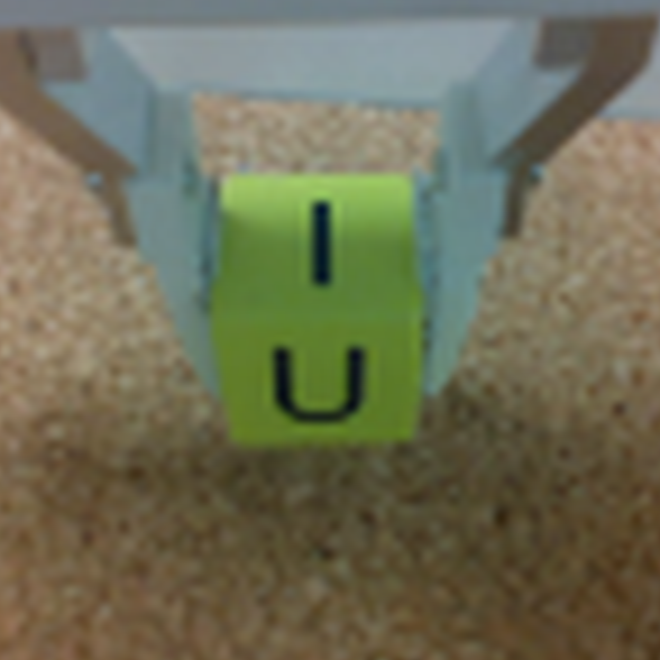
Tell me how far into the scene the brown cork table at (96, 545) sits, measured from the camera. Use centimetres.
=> 17.6 centimetres
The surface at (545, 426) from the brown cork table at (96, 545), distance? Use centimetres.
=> 9.1 centimetres
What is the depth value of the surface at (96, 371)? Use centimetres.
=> 20.7 centimetres
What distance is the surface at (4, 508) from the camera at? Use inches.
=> 7.1 inches
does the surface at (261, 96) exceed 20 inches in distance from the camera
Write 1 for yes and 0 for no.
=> 0
